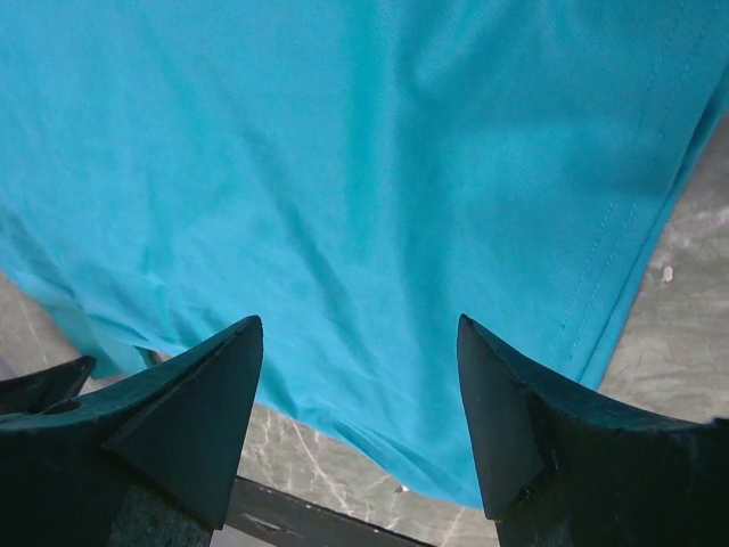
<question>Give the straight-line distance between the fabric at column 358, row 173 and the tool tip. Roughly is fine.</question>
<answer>10 cm</answer>
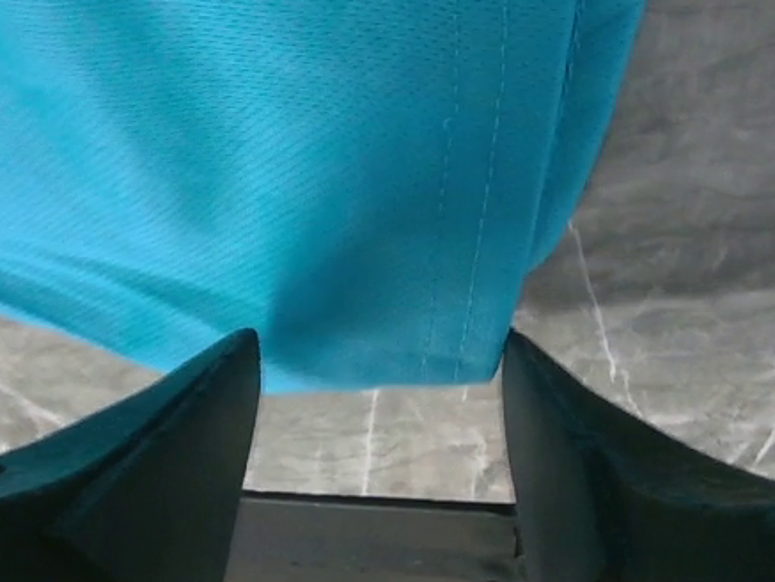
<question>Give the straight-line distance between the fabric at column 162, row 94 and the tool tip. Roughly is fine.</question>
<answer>7 cm</answer>
